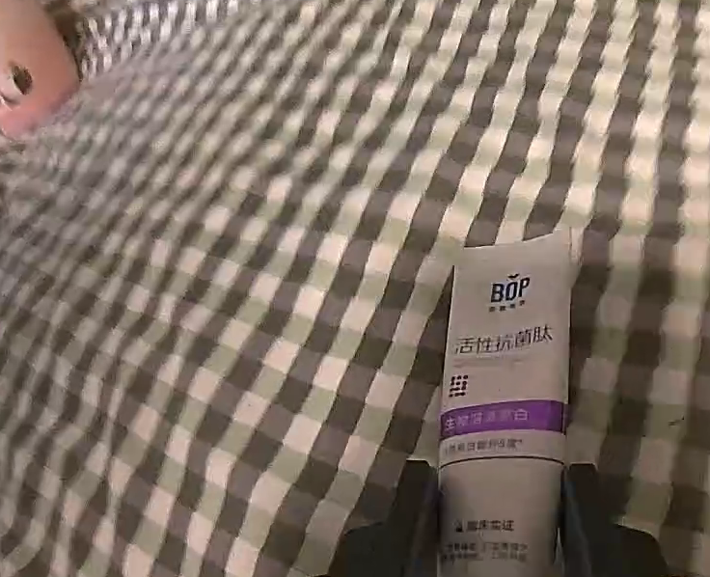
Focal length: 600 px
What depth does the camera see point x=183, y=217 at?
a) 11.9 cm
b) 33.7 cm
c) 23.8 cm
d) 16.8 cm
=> c
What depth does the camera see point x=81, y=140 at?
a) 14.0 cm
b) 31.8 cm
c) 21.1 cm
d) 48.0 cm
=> b
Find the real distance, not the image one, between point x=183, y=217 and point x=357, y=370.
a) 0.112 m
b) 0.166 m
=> a
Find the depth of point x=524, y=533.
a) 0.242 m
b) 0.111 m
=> b
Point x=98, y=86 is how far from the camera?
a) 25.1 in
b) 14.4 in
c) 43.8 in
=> b
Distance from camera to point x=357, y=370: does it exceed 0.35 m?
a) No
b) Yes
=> a
